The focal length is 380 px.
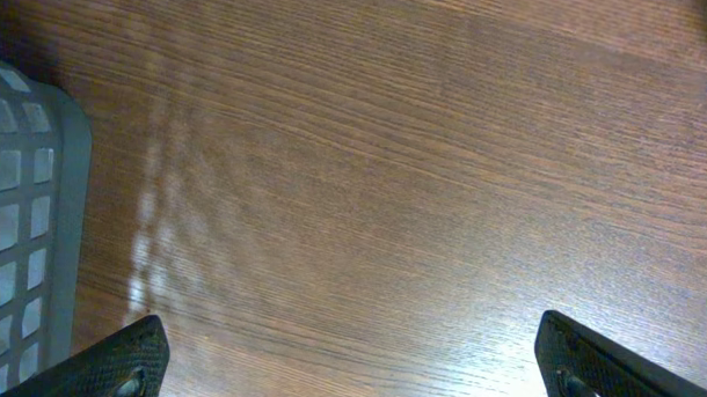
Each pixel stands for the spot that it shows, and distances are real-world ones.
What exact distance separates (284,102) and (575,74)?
0.625 ft

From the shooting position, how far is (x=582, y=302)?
26.3 centimetres

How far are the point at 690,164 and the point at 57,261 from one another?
0.435 m

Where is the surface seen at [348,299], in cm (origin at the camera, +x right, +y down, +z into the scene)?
(-0.4, 7.5, 28.1)

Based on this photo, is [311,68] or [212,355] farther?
[212,355]

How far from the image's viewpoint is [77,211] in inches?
11.05

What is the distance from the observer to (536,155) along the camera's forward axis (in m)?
0.249

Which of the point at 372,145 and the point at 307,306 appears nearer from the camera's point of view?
the point at 372,145

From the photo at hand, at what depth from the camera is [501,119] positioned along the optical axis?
24.7 cm

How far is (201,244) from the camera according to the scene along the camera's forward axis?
28.7cm

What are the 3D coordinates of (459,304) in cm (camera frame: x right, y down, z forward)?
(7.7, 7.8, 27.3)

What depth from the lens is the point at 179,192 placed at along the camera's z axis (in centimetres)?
28.1

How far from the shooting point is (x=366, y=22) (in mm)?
245

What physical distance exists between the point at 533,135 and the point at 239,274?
232mm

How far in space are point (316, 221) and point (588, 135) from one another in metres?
0.191

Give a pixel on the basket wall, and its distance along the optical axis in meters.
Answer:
(16, 223), 0.217 meters

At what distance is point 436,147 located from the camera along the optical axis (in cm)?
25.5
